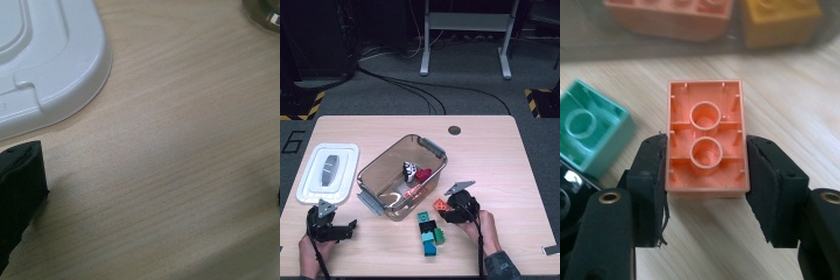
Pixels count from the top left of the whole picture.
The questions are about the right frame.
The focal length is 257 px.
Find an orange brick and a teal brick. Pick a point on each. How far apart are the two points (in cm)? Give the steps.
Orange brick: pixel (706, 116), depth ~ 10.2 cm
Teal brick: pixel (583, 130), depth ~ 11.7 cm
Offset across the image ~ 5.5 cm
Depth offset = 11.7 - 10.2 = 1.5 cm
Straight-line distance = sqrt(offset across the image**2 + depth offset**2) = sqrt(5.5**2 + 1.5**2) = 5.7 cm
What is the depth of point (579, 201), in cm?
10.0
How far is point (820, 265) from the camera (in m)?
0.06
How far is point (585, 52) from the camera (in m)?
0.15
